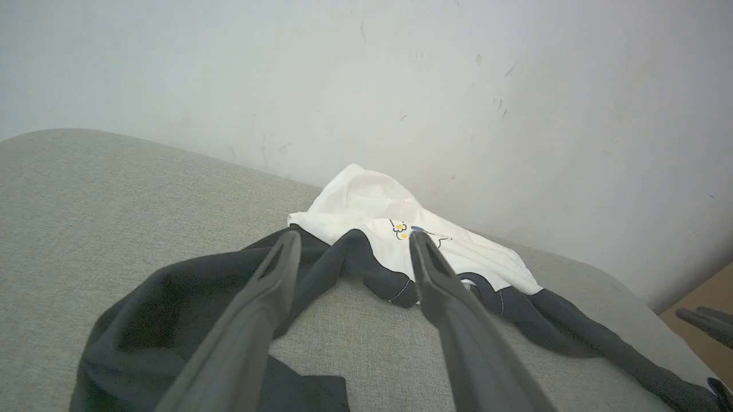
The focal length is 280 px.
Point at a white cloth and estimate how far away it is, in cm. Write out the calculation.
Position in the image: (365, 202)
Edges: (320, 194), (540, 286)
Size in the image = √((540 - 320)² + (286 - 194)²) = 238 px
Real size ≈ 29.8 cm
Distance from the camera = focal length · real size / size in the image = 280 · 29.8 / 238 = 35.1 cm
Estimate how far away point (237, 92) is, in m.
0.491
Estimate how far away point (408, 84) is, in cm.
49.7
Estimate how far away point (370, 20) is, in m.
0.442
